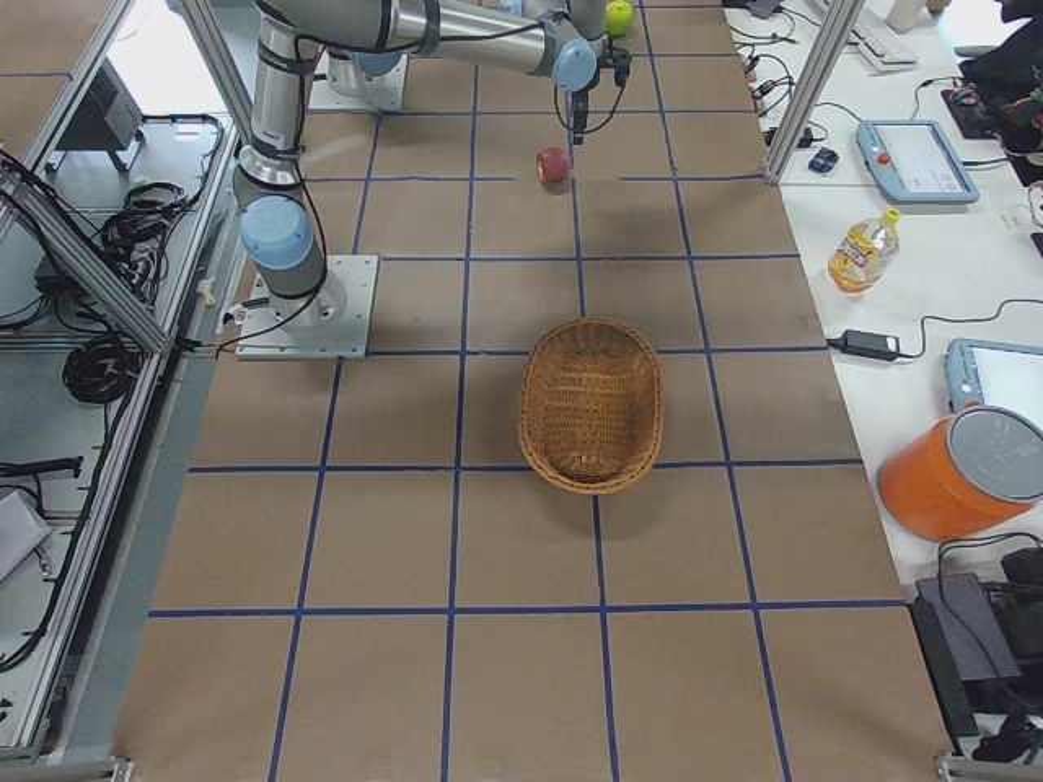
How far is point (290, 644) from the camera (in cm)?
92.4
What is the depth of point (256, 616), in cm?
94.4
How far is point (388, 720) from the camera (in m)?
0.87
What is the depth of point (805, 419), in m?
1.10
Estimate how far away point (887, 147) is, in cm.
152.7
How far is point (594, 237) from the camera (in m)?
1.33
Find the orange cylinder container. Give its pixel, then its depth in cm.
(960, 473), 91.9 cm
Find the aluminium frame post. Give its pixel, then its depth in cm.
(830, 33), 110.4 cm
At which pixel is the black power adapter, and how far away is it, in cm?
(884, 347), 125.3 cm
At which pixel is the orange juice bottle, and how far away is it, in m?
(866, 248), 1.240 m
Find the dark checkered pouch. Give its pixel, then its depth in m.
(823, 160), 1.517 m
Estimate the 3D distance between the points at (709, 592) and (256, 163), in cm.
105.3
